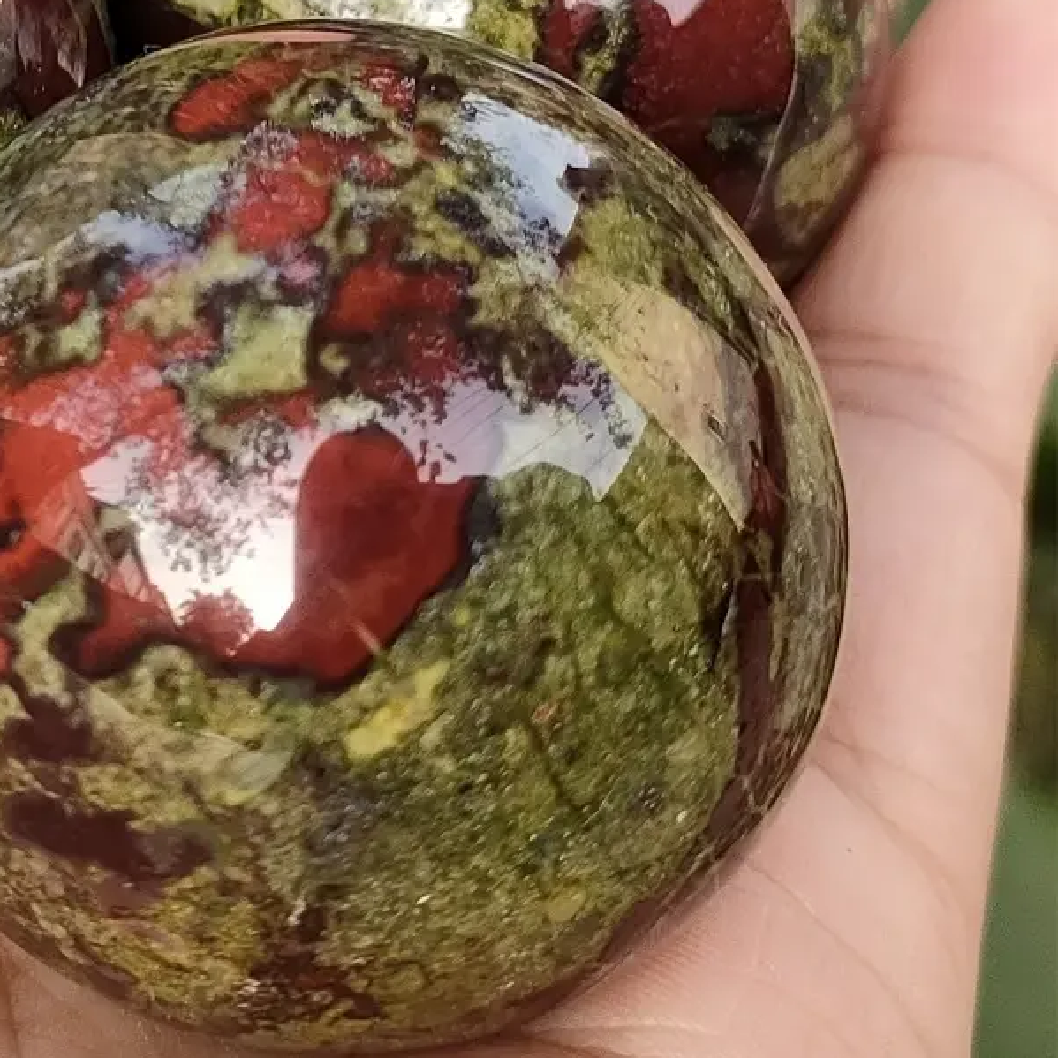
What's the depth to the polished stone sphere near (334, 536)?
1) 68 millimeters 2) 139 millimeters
2
